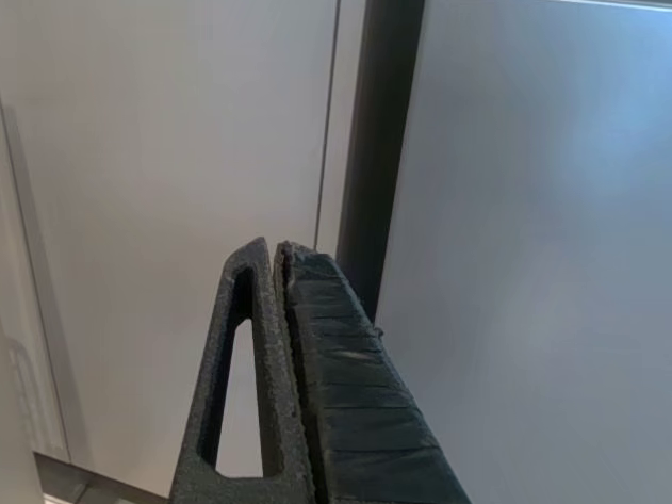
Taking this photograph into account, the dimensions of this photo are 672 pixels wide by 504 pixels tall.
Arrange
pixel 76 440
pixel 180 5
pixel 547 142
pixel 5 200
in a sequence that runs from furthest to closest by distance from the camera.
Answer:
pixel 76 440, pixel 5 200, pixel 180 5, pixel 547 142

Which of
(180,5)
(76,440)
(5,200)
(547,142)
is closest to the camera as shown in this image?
(547,142)

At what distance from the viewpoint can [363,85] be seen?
538 millimetres

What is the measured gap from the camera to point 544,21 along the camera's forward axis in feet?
1.35

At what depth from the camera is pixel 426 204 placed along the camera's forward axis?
48.0 centimetres

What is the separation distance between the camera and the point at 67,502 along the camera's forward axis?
94.1cm

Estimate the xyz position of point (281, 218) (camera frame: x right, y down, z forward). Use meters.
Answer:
(-0.051, -0.028, 0.597)

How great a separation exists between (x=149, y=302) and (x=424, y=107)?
37.0 cm

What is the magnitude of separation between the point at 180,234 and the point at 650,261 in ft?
1.25

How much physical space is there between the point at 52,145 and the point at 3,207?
11.1 cm

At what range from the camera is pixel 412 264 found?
0.50 m

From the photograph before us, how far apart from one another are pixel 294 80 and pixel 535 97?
7.32 inches

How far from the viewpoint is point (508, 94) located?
1.421ft

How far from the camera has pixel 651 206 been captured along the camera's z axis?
446mm

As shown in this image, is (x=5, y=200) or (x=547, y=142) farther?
(x=5, y=200)

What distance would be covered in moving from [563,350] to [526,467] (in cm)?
11.7

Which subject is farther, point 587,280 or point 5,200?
point 5,200

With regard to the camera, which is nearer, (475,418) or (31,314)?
(475,418)

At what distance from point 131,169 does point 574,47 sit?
37.6cm

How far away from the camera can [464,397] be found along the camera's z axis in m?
0.55

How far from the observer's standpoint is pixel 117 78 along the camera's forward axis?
566 millimetres

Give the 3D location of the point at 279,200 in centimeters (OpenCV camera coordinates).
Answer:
(-5.2, -4.3, 58.9)

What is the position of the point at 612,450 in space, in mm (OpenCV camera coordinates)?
(200, 147, 536)
